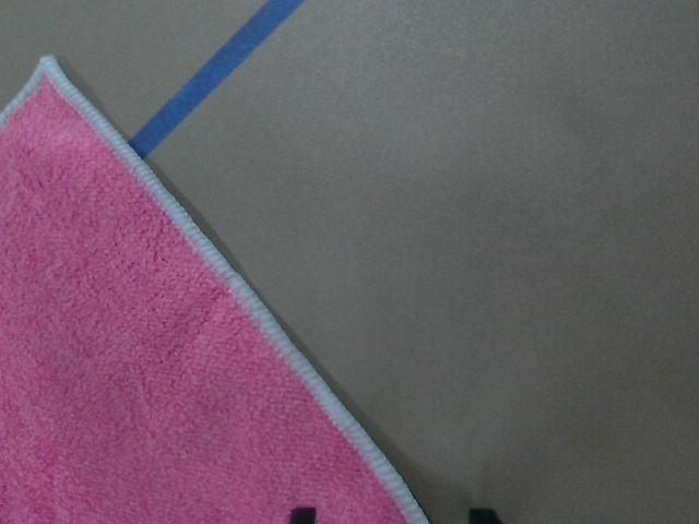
At what distance from the camera does the surface at (602, 483) appear?
[A] 14.6 cm [B] 23.0 cm
A
Next: the surface at (246, 252) or the surface at (485, 405), which is closer to the camera?
[A] the surface at (246, 252) [B] the surface at (485, 405)
B
How far does the surface at (282, 212) sit from the surface at (246, 252)?
[A] 2.0 cm [B] 3.3 cm
A
In this picture, how far from the camera is the surface at (656, 459)?
[A] 20.4 cm [B] 14.2 cm [C] 29.2 cm
B
Range to the surface at (222, 69)?
[A] 18.4 cm [B] 29.9 cm
A
